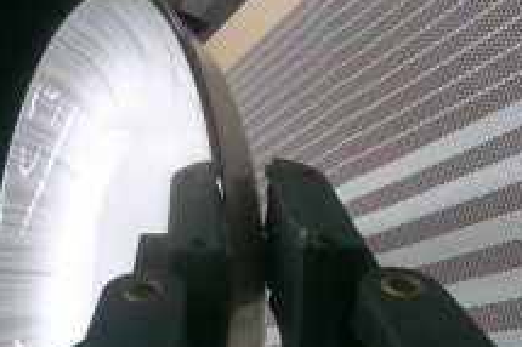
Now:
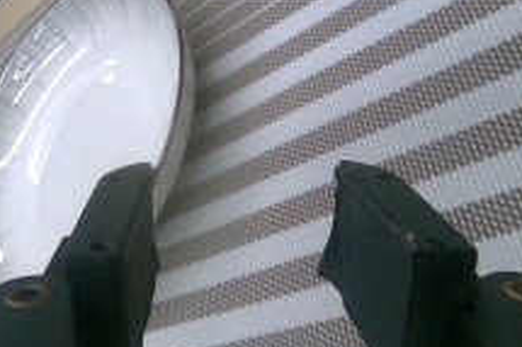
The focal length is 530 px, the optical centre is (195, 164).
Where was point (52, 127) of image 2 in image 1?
hidden
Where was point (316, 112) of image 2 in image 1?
out of view
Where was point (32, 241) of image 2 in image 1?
hidden
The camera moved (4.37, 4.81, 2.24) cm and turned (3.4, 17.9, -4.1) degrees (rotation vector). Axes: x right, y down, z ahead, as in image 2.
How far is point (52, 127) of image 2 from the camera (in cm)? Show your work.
Match in image 1: hidden, so can't triangulate
Depth ≈ 32.0 cm
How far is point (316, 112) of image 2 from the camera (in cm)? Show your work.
Match in image 1: out of view, so can't triangulate
Depth ≈ 20.4 cm
